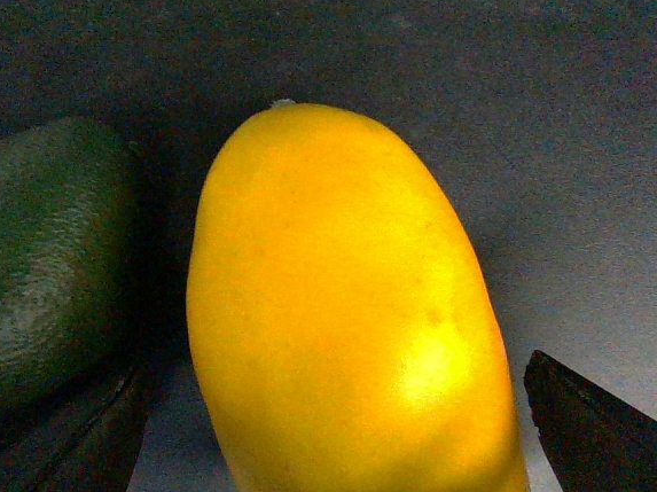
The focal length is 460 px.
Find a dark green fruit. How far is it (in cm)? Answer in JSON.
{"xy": [21, 266], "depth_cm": 8.7}
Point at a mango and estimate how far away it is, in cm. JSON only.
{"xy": [347, 323], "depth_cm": 6.7}
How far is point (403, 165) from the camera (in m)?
0.079
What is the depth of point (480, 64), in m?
0.126
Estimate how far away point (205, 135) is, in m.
0.128
